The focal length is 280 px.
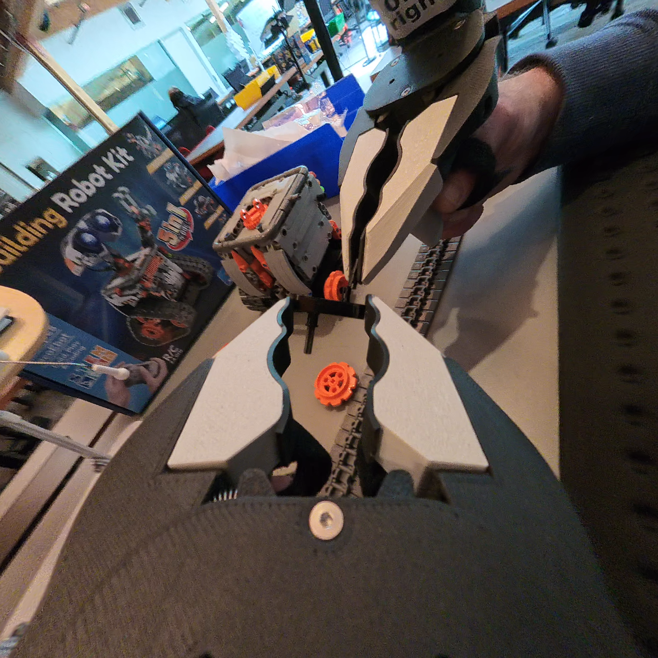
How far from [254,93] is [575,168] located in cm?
277.5

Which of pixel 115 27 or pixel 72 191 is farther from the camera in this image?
pixel 115 27

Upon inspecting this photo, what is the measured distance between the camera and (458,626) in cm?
3.8

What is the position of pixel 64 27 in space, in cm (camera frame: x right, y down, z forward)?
(-433.6, -494.3, 452.7)

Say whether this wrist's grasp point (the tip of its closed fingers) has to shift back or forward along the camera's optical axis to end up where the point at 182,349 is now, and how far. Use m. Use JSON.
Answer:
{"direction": "forward", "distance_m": 0.249}

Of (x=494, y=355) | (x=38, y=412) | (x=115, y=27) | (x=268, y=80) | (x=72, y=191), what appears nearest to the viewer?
(x=494, y=355)

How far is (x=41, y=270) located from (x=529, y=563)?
16.84 inches

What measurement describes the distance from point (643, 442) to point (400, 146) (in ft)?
0.60

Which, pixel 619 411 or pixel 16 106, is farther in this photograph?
pixel 16 106

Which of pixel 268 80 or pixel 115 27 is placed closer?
pixel 268 80

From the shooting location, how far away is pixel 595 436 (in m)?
0.13

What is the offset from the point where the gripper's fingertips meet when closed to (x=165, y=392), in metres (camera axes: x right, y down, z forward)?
(-0.221, 0.102, 0.221)

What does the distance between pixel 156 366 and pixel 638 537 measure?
44.8cm

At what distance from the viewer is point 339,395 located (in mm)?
227

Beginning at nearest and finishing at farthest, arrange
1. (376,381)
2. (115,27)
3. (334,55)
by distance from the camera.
(376,381) < (334,55) < (115,27)

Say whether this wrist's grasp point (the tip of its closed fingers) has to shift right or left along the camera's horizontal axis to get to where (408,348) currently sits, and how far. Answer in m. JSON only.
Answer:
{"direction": "right", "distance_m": 0.028}

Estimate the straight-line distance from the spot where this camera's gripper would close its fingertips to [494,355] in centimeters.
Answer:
13.0

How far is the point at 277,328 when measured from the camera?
10.8cm

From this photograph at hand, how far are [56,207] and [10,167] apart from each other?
24.713 feet

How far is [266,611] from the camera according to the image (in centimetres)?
4.0

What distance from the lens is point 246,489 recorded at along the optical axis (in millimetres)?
57

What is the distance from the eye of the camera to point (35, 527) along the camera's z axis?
0.35m

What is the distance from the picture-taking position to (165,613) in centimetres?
4.0

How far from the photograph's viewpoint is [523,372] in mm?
181

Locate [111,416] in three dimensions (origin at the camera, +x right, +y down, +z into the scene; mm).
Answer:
(-322, 130, 409)

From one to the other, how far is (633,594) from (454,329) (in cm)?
15.6

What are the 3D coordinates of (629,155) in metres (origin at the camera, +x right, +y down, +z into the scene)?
(0.232, -0.135, 0.214)
